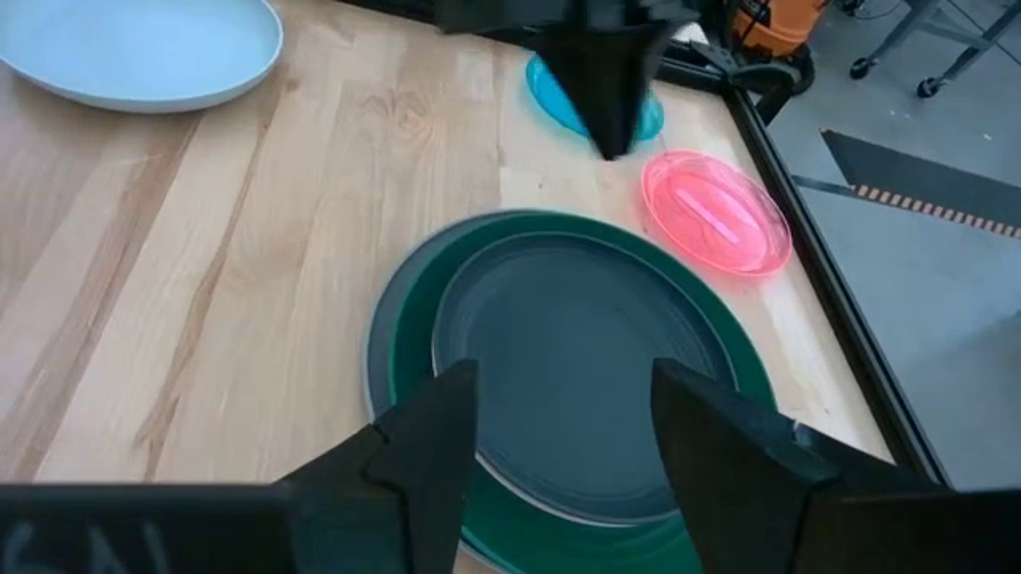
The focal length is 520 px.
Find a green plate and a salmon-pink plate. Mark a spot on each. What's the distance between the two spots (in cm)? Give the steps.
Green plate: pixel (533, 542), depth: about 24.4 cm
Salmon-pink plate: pixel (718, 216), depth: about 50.3 cm
Gap in the image plane: about 27.1 cm
Depth gap = 50.3 - 24.4 = 25.9 cm
Straight-line distance = sqrt(gap in the image plane^2 + depth gap^2) = sqrt(27.1^2 + 25.9^2) = 37.5 cm
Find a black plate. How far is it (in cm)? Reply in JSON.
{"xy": [565, 316], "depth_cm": 34.6}
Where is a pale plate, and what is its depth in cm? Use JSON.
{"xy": [147, 56], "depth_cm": 39.9}
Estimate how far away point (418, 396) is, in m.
0.086
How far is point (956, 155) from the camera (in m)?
3.018
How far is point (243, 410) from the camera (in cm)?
27.6
